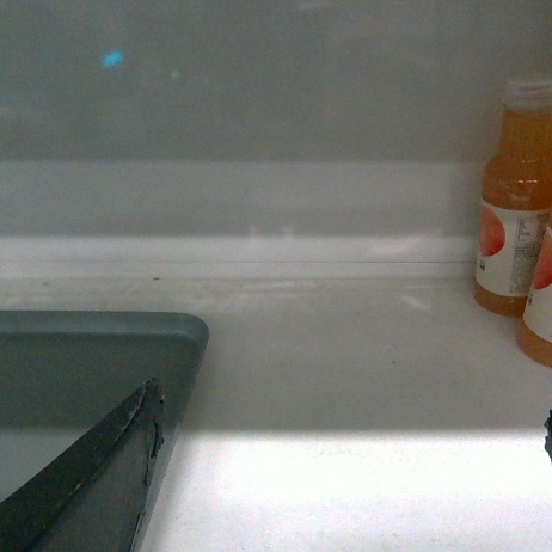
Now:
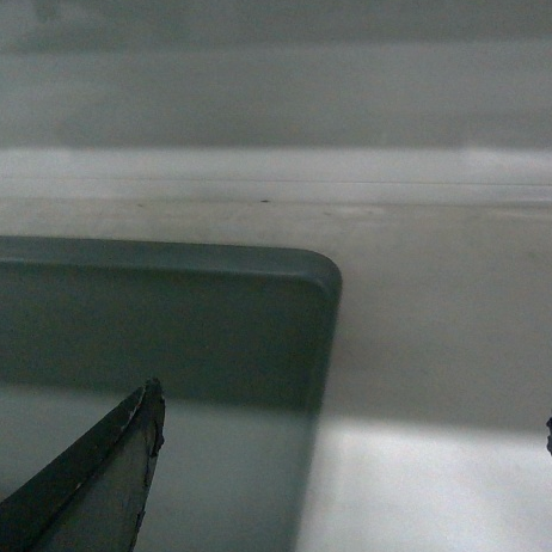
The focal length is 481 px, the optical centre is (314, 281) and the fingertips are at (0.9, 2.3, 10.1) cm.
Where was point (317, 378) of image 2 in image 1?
[182, 404]
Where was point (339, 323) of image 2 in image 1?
[205, 367]
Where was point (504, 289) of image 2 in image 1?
[333, 338]
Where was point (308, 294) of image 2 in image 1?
[183, 346]
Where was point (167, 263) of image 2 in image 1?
[67, 327]
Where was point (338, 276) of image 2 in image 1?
[206, 332]
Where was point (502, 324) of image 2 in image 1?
[327, 362]
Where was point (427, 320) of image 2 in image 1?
[273, 362]
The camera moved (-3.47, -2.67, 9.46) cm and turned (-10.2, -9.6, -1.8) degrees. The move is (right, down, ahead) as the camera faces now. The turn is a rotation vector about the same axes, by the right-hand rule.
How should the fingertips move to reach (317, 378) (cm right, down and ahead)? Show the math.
Match in image 1: (182, 404)
Lens distortion: small
With the camera's turn undone = (182, 404) rotated by (10.2, 9.6, 1.8) degrees = (266, 311)
Disparity in y = 311 - 378 = -67 px
Pixels from centre = 311 - 281 = 30 px
Depth = (focal length * move down - pixels from centre * move ahead) / disparity = (481 * (-2.67) - 30 * 9.46) / (-67) = (-1284.27 - 283.8) / (-67) = -1568.07 / (-67) = 23.4 cm
Right of the camera = (x - centre x) * depth / focal length = (317 - 314) * 23.4 / 481 = 0.1 cm
Down from the camera = (y - centre y) * depth / focal length = (378 - 281) * 23.4 / 481 = 4.7 cm
From the fingertips = (right, down, depth) - fingertips = (0.1, 4.7, 23.4) - (0.9, 2.3, 10.1) = (-0.8, 2.4, 13.3) cm
If I closed now, would that point be between the fingertips? no
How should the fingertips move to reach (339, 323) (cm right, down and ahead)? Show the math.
Match in image 1: (205, 367)
Lens distortion: small
With the camera's turn undone = (205, 367) rotated by (10.2, 9.6, 1.8) degrees = (287, 277)
Disparity in x = 287 - 339 = -52 px
Pixels from centre = 287 - 314 = -27 px
Depth = (focal length * move right - pixels from centre * move ahead) / disparity = (481 * (-3.47) - (-27) * 9.46) / (-52) = (-1669.07 - (-255.42)) / (-52) = -1413.65 / (-52) = 27.2 cm
Right of the camera = (x - centre x) * depth / focal length = (339 - 314) * 27.2 / 481 = 1.4 cm
Down from the camera = (y - centre y) * depth / focal length = (323 - 281) * 27.2 / 481 = 2.4 cm
From the fingertips = (right, down, depth) - fingertips = (1.4, 2.4, 27.2) - (0.9, 2.3, 10.1) = (0.5, 0.1, 17.1) cm
If I closed now, would that point be between the fingertips? no
